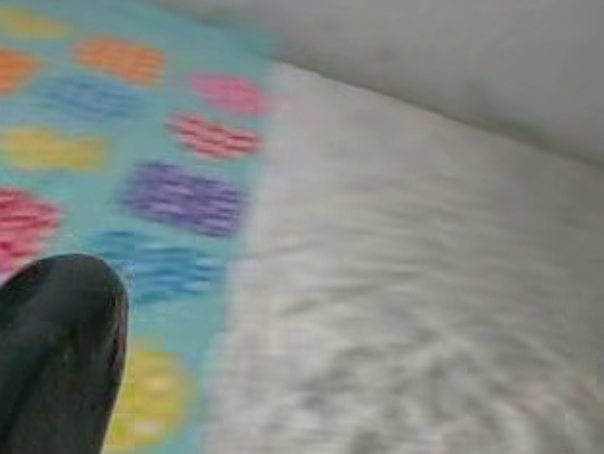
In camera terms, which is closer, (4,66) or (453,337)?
(453,337)

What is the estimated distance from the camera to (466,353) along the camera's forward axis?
0.828 metres

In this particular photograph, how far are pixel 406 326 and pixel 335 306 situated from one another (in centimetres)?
8.1

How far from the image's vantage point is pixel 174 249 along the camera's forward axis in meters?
0.819

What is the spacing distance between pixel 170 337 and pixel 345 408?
0.169 metres

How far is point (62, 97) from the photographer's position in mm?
1014

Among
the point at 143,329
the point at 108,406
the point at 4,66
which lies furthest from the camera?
the point at 4,66

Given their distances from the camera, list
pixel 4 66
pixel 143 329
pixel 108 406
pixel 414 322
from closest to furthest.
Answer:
pixel 108 406
pixel 143 329
pixel 414 322
pixel 4 66

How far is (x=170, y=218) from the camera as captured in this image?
2.847ft

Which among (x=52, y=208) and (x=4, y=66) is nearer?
(x=52, y=208)

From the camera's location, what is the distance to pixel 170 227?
853 millimetres

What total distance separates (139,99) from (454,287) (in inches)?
19.67

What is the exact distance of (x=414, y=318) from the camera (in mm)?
853

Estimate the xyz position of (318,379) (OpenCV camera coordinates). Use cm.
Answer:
(1.5, 14.2, 71.9)

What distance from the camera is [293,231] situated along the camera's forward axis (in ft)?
3.052

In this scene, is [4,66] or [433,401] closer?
[433,401]

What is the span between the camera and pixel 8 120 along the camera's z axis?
928mm

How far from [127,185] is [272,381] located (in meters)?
0.321

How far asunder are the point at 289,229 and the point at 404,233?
0.170m

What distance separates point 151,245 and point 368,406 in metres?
0.281

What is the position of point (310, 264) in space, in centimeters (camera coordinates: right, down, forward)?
(0.9, 4.3, 87.9)

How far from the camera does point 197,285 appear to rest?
781 millimetres

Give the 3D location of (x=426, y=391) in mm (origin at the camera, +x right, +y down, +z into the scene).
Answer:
(119, 160, 750)
